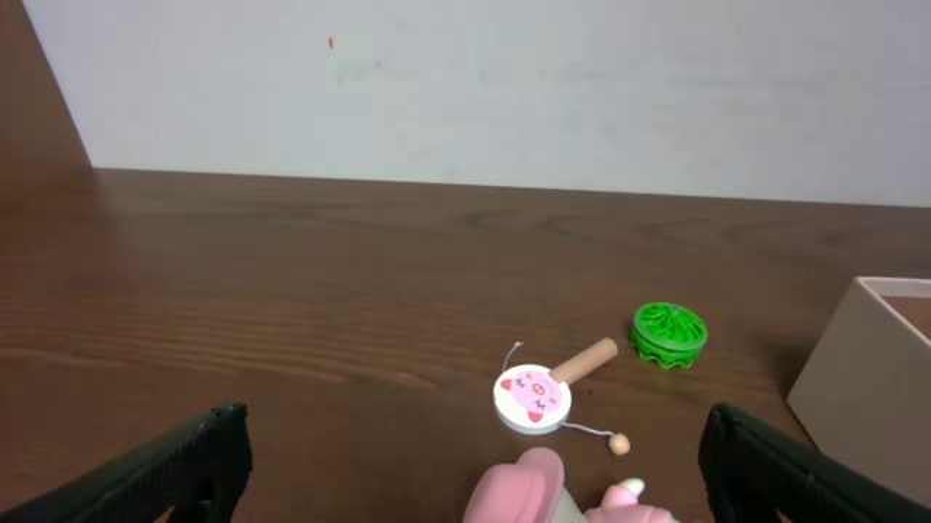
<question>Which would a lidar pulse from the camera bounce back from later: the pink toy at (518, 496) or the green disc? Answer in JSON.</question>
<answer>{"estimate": "the green disc"}</answer>
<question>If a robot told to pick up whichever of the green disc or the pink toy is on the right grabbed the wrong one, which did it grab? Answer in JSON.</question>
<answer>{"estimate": "the pink toy"}</answer>
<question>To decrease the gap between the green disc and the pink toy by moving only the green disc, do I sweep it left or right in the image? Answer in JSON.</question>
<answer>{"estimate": "left"}</answer>
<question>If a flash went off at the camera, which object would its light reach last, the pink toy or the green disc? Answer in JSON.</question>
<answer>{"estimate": "the green disc"}</answer>
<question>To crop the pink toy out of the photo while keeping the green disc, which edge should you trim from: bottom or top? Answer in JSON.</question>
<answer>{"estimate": "bottom"}</answer>
